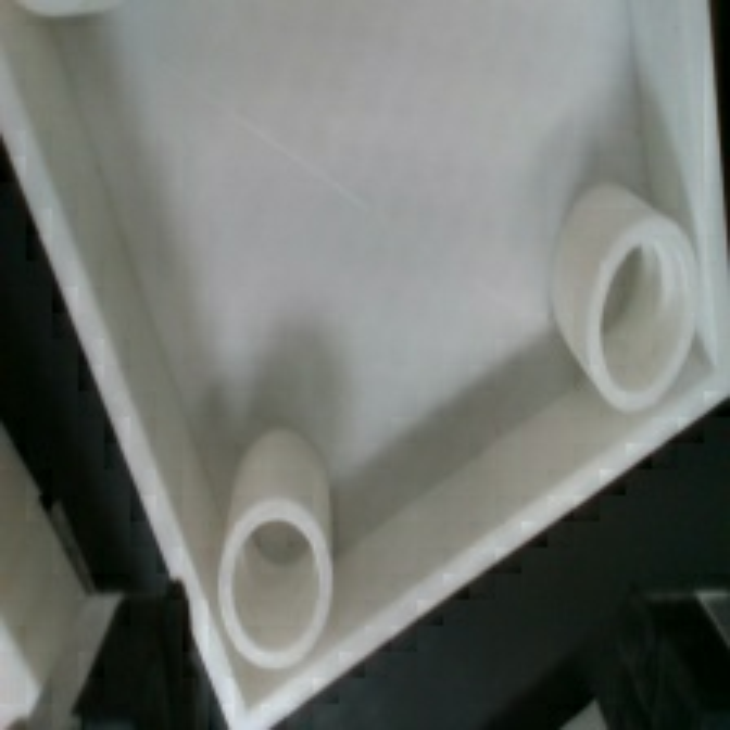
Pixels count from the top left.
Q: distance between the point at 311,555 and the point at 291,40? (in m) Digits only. 0.090
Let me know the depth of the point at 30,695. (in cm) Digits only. 14.6
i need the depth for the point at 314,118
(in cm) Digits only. 14.7
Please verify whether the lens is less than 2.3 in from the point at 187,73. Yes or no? no
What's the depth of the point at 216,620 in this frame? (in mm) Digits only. 148
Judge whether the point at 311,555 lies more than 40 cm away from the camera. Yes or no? no
